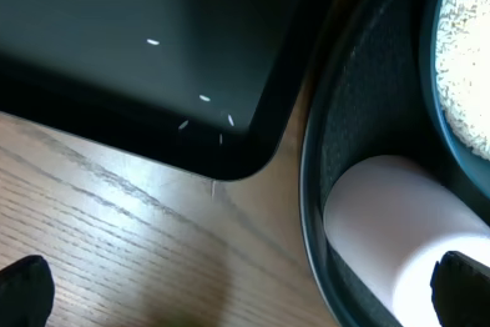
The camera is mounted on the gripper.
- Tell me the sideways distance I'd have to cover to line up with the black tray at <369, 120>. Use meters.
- That's 0.075 m to the right.
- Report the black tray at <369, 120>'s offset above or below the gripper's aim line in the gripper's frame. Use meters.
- Shift 0.028 m down.
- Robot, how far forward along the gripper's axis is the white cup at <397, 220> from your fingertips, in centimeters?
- 8.1 cm along the approach axis.
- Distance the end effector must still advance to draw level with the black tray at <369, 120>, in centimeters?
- Around 14.9 cm to go.
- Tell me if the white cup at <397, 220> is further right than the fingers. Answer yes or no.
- yes
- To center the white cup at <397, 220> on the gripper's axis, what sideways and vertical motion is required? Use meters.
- The gripper should go 0.072 m to the right and 0.049 m down.
